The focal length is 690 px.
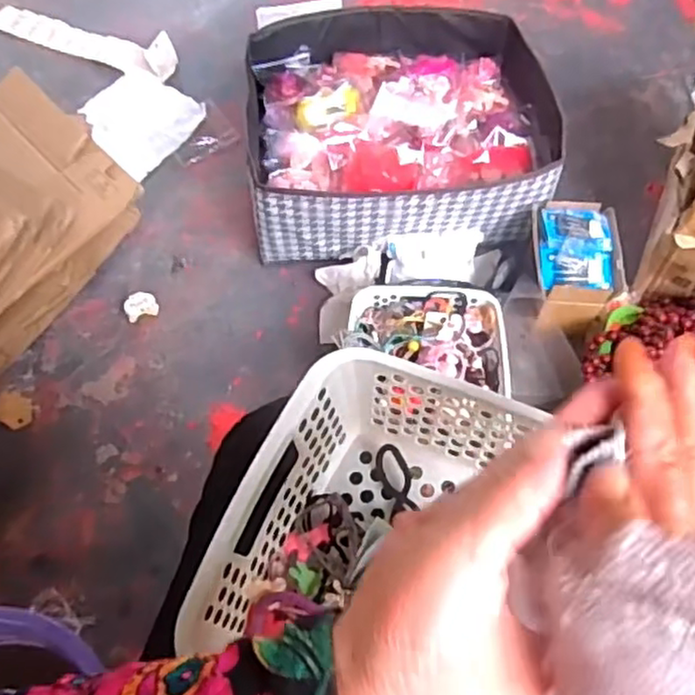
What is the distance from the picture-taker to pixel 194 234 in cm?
107.7

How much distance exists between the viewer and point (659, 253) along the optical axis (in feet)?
2.977

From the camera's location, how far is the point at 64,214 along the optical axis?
3.207ft

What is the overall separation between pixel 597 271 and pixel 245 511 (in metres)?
0.678

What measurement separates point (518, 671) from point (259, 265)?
868 mm

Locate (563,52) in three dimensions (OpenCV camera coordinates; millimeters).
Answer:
(396, -541, 1264)

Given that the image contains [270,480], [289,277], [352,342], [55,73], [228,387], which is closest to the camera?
[270,480]

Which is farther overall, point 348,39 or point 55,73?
point 55,73

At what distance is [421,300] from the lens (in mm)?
904

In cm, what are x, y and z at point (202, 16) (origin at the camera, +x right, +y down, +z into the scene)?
(-27.9, -63.8, 132.5)

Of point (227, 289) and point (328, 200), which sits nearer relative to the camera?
point (328, 200)

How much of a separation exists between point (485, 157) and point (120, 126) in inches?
24.30

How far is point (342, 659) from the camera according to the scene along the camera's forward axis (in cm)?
21.8

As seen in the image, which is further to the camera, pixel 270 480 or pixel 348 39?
pixel 348 39

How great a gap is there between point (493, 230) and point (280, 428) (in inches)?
28.51

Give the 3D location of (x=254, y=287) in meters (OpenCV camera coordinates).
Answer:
(-0.138, -0.089, 1.017)

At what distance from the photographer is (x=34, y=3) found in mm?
1345

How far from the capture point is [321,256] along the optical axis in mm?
1009

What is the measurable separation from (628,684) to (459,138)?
0.862 meters

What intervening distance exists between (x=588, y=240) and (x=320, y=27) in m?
0.505

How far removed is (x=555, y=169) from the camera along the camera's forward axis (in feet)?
2.966

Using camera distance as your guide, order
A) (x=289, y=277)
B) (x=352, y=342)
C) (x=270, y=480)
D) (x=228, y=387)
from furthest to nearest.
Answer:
(x=289, y=277)
(x=228, y=387)
(x=352, y=342)
(x=270, y=480)

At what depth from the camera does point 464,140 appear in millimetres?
966
